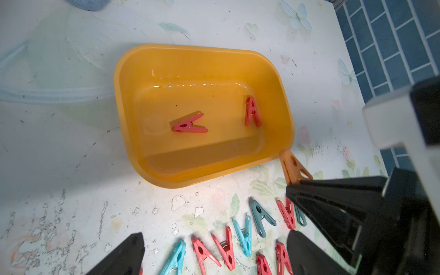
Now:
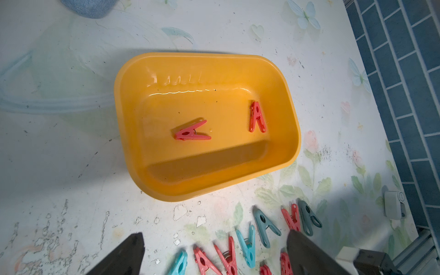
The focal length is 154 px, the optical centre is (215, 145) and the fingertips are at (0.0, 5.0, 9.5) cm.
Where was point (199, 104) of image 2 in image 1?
[196, 98]
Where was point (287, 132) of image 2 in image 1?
[281, 126]
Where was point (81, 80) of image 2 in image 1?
[78, 71]
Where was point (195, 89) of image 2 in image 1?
[192, 83]
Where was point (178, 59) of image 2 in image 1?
[175, 51]
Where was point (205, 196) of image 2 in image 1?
[202, 188]
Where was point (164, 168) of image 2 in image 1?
[162, 159]
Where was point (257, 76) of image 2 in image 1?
[252, 72]
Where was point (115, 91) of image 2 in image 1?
[114, 82]
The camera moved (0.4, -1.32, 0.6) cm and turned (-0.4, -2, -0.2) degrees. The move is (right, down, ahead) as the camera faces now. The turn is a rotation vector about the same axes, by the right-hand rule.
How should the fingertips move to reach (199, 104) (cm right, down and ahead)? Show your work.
In image 1: (196, 98)
Lens distortion: small
Corrected for the turn = (196, 98) rotated by (0.4, 2, 0.2) degrees = (202, 97)
Shift in y = 97 − 104 = -7 px, too small to triangulate
Depth by eye ≈ 25.7 cm
Right of the camera ≈ -2.8 cm
Down from the camera ≈ -6.4 cm
Offset = (right, down, depth) − fingertips = (-2.8, -6.4, 25.7) − (0.0, 5.0, 9.5) = (-2.8, -11.4, 16.2) cm
Between the fingers? no
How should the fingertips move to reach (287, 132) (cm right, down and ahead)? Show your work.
In image 1: (281, 126)
Lens distortion: small
Corrected for the turn = (281, 126) rotated by (0.4, 2, 0.2) degrees = (288, 125)
Shift in y = 125 − 132 = -7 px, too small to triangulate
Depth by eye ≈ 25.1 cm
Right of the camera = (x − centre x) × depth ÷ focal length = (287 − 215) × 25.1 ÷ 154 = 11.7 cm
Down from the camera = (y − centre y) × depth ÷ focal length = (132 − 145) × 25.1 ÷ 154 = -2.1 cm
Offset = (right, down, depth) − fingertips = (11.7, -2.1, 25.1) − (0.0, 5.0, 9.5) = (11.7, -7.1, 15.6) cm
Between the fingers? no
